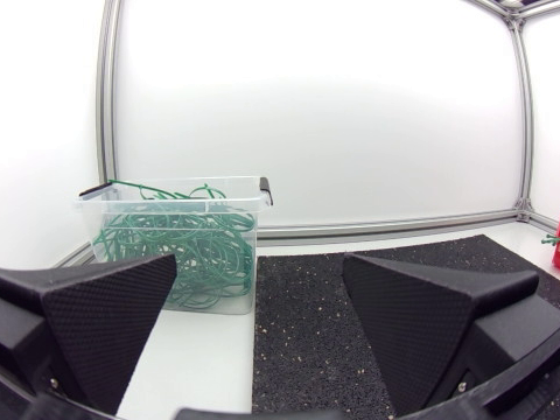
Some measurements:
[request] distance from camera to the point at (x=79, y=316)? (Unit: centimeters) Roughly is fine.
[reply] 5 centimeters from the camera.
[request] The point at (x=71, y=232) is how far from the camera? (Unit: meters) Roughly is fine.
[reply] I'd estimate 0.43 meters.
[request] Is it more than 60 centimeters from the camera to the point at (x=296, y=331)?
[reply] no
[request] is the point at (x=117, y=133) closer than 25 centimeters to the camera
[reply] no
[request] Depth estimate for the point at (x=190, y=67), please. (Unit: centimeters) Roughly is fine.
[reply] Looks like 53 centimeters.
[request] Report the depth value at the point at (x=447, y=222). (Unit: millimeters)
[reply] It's roughly 647 millimeters from the lens.
